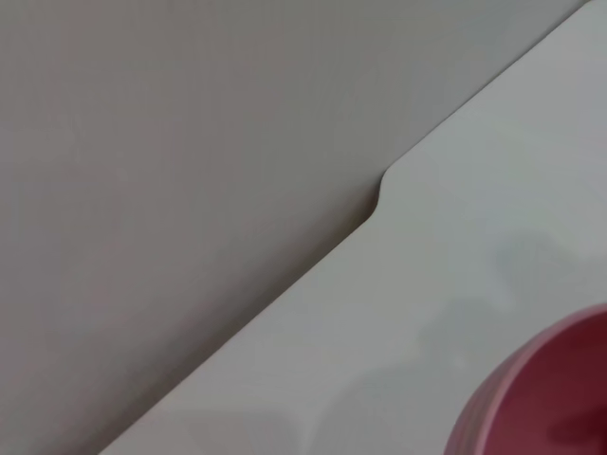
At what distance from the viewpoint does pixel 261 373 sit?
1.231 ft

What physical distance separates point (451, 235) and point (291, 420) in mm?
185

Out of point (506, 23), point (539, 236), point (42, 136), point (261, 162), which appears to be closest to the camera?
point (42, 136)

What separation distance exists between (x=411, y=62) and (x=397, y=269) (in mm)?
151

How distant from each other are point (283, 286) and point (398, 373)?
12.9 cm

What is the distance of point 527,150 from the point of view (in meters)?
0.49

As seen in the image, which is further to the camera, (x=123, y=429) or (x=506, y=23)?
(x=506, y=23)

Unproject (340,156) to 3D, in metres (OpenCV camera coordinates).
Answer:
(0.031, -0.053, 0.420)

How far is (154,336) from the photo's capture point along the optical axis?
1.206 ft

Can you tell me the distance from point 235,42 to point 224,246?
13.8 centimetres

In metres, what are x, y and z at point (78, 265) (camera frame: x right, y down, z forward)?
(-0.108, 0.018, 0.286)

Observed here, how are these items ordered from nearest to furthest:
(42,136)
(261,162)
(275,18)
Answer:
(42,136) < (275,18) < (261,162)

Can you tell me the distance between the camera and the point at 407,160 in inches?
19.52

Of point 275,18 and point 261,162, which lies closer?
point 275,18

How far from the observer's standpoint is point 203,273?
37.1 cm

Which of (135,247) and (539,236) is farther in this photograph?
(539,236)

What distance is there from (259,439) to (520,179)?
29.1 centimetres

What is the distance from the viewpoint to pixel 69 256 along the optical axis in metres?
0.28

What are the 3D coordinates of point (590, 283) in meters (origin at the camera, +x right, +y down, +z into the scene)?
(0.203, 0.038, 0.405)

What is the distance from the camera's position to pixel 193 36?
260mm

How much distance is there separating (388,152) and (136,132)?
257 mm

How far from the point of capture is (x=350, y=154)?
43.0cm

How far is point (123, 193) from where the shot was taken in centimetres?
28.2
